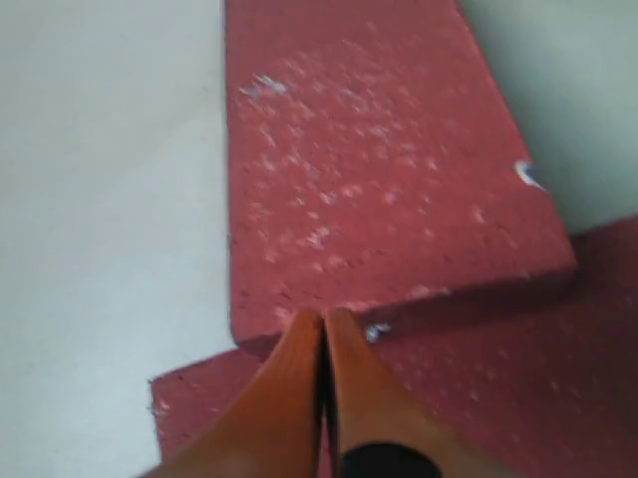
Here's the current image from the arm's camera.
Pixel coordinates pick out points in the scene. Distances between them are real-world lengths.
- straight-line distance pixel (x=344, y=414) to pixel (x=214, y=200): 24.2 centimetres
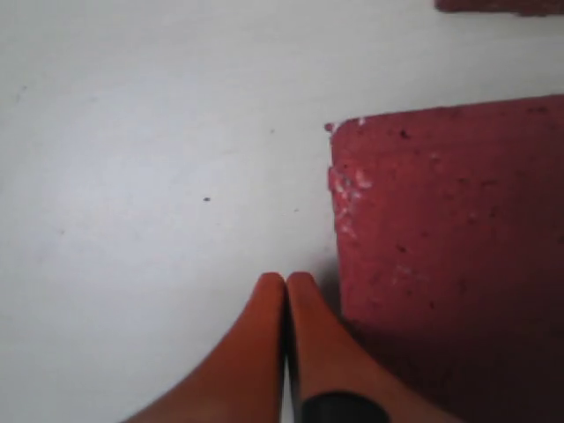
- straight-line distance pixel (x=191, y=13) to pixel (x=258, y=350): 11.3 centimetres
